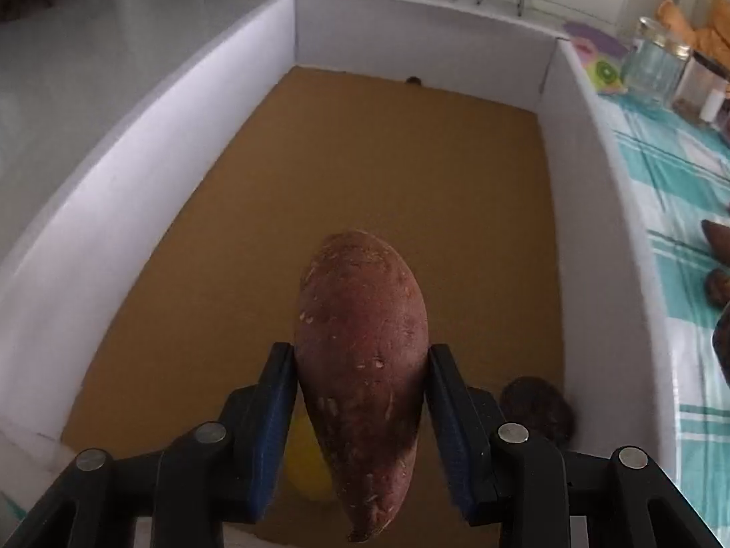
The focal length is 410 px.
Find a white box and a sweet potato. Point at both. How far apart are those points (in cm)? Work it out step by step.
White box: pixel (583, 181), depth ≈ 25.8 cm
Sweet potato: pixel (361, 370), depth ≈ 9.5 cm
Offset across the image ≈ 17.6 cm
Depth offset = 25.8 − 9.5 = 16.3 cm
Total distance = √(offset across the image² + depth offset²) = √(17.6² + 16.3²) = 24.0 cm
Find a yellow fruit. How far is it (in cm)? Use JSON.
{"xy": [305, 450], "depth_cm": 16.2}
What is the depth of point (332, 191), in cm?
31.4
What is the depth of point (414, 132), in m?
0.371
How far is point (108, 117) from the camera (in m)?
1.296
